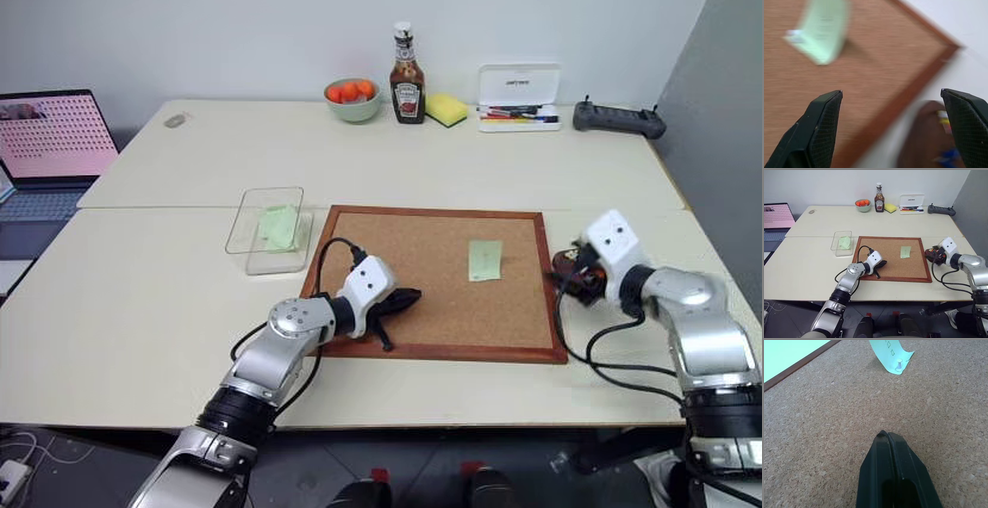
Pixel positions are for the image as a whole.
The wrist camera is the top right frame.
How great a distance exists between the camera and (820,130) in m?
0.069

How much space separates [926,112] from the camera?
0.173 m

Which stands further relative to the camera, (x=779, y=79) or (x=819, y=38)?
(x=819, y=38)

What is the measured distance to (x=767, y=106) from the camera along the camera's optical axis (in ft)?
0.459

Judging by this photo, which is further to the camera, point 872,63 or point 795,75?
point 872,63

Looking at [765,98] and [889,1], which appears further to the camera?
[889,1]

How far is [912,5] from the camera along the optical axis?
272 mm

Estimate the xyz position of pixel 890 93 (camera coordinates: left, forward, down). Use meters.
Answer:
(-0.014, 0.172, 0.009)

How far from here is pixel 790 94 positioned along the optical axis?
0.149m

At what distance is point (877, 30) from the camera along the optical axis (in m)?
0.212

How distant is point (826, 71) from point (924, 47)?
0.122 meters

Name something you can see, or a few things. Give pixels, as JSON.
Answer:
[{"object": "tray", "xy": [930, 150]}]

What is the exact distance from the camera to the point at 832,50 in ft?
0.596

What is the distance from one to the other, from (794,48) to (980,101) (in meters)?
0.165

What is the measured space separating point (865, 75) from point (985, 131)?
4.89 inches

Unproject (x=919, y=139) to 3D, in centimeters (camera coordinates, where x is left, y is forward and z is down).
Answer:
(-4.0, 15.8, 5.0)

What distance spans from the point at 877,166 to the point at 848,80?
0.079 metres

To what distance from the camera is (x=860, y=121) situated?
15.0 cm
